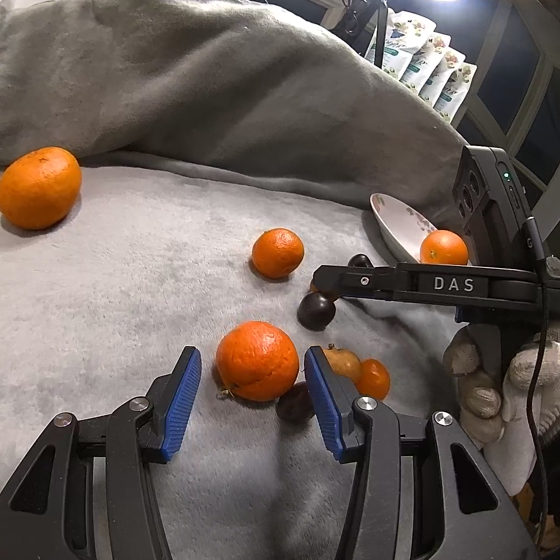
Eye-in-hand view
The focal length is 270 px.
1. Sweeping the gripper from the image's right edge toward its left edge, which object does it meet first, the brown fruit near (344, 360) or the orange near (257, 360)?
the brown fruit
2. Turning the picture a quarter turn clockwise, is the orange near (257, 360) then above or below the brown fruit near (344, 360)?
above
